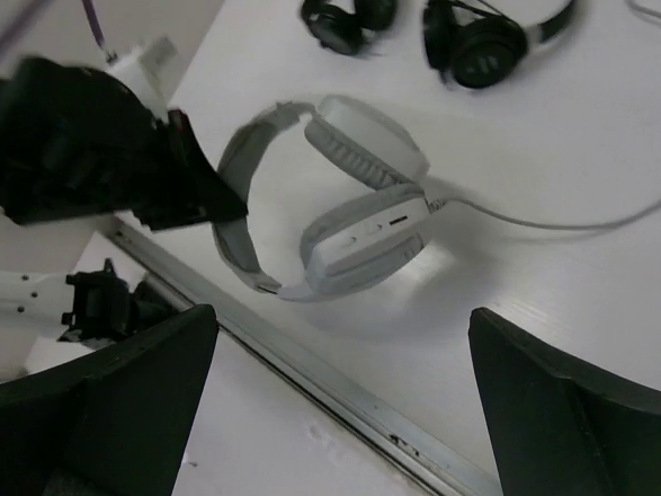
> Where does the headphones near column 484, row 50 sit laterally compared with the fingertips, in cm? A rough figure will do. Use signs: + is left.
-13
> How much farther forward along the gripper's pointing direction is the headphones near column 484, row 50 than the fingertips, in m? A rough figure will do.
0.36
